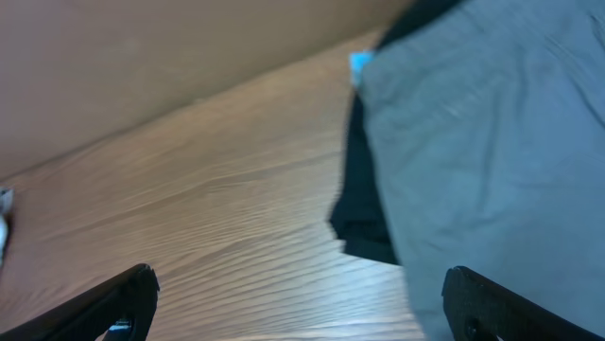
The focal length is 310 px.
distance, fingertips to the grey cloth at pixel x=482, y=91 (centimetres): 33.7
